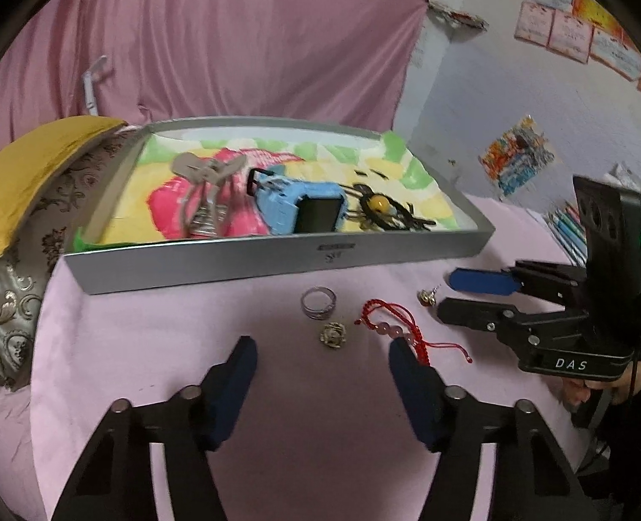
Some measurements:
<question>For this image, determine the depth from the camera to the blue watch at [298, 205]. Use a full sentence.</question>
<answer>The camera sees the blue watch at [298, 205] at a depth of 15.3 centimetres.</answer>
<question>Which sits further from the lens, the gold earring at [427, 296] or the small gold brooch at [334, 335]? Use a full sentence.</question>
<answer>Depth comparison of the small gold brooch at [334, 335] and the gold earring at [427, 296]: the farther is the gold earring.</answer>
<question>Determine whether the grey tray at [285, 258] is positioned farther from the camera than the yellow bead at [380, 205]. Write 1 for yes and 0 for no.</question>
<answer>0</answer>
